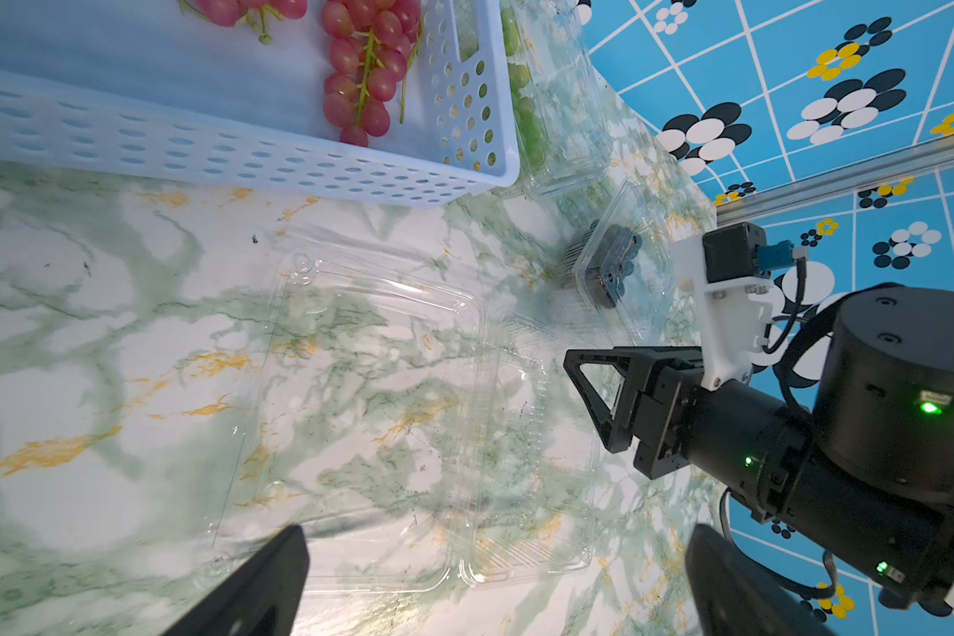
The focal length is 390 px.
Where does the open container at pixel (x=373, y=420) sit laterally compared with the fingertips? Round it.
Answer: Left by 0.08 meters
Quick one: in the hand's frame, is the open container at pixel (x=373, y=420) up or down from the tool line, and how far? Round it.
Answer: Down by 0.08 meters
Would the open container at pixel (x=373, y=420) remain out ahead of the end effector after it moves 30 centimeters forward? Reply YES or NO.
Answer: NO
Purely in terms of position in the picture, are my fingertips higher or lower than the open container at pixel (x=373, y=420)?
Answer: Lower
